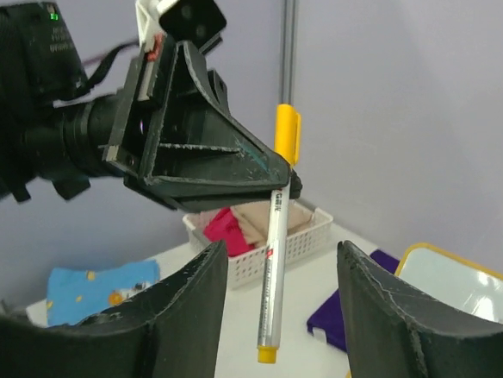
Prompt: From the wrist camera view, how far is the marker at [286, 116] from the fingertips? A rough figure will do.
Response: The gap between the jaw tips and the marker at [286, 116] is about 0.09 m.

